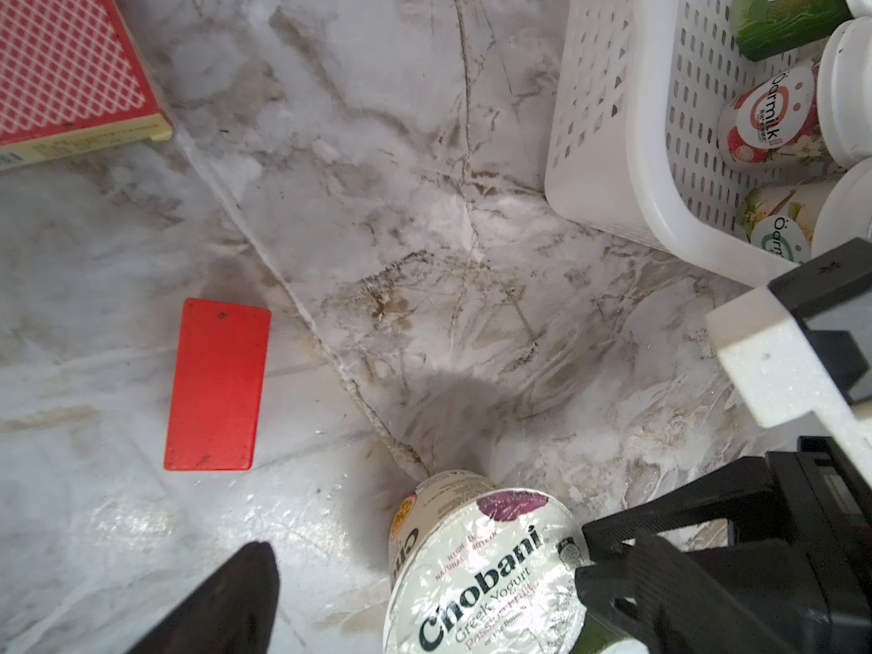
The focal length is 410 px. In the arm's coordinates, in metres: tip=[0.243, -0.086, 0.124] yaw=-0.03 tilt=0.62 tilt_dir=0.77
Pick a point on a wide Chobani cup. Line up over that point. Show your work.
Wide Chobani cup: pixel (484, 615)
Going straight down, the gripper lands at: (353, 431)
Gap right in the image ~ 0.038 m
Gap up in the image ~ -0.058 m
Image right, in the arm's axes = (cos(yaw), sin(yaw)) = (cos(-0.03), sin(-0.03)) = (1.000, -0.030)
Image up, in the arm's axes = (-sin(yaw), cos(yaw)) = (0.030, 1.000)
Move = gap right * image right + gap up * image up = 0.038 * (1.000, -0.030) + (-0.058) * (0.030, 1.000) = (0.036, -0.059) m
Target = tip + move = (0.243, -0.086) + (0.036, -0.059) = (0.279, -0.145) m
Distance to move = sqrt(0.036**2 + (-0.059)**2) = 0.069 m
Lined up before moving (within 0.02 m)? 0.069 >= 0.02, so no
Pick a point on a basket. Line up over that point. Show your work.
Basket: pixel (639, 177)
Going straight down, the gripper lands at: (353, 431)
Gap right in the image ~ 0.065 m
Gap up in the image ~ 0.091 m
Image right, in the arm's axes = (cos(yaw), sin(yaw)) = (cos(-0.03), sin(-0.03)) = (1.000, -0.030)
Image up, in the arm's axes = (-sin(yaw), cos(yaw)) = (0.030, 1.000)
Move = gap right * image right + gap up * image up = 0.065 * (1.000, -0.030) + 0.091 * (0.030, 1.000) = (0.068, 0.089) m
Target = tip + move = (0.243, -0.086) + (0.068, 0.089) = (0.311, 0.003) m
Distance to move = sqrt(0.068**2 + 0.089**2) = 0.112 m
Lined up before moving (within 0.02 m)? 0.112 >= 0.02, so no
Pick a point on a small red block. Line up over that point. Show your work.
Small red block: pixel (223, 330)
Going straight down, the gripper lands at: (353, 431)
Gap right in the image ~ -0.050 m
Gap up in the image ~ 0.048 m
Image right, in the arm's axes = (cos(yaw), sin(yaw)) = (cos(-0.03), sin(-0.03)) = (1.000, -0.030)
Image up, in the arm's axes = (-sin(yaw), cos(yaw)) = (0.030, 1.000)
Move = gap right * image right + gap up * image up = -0.050 * (1.000, -0.030) + 0.048 * (0.030, 1.000) = (-0.049, 0.050) m
Target = tip + move = (0.243, -0.086) + (-0.049, 0.050) = (0.194, -0.036) m
Distance to move = sqrt((-0.049)**2 + 0.050**2) = 0.070 m
Lined up before moving (within 0.02 m)? 0.070 >= 0.02, so no
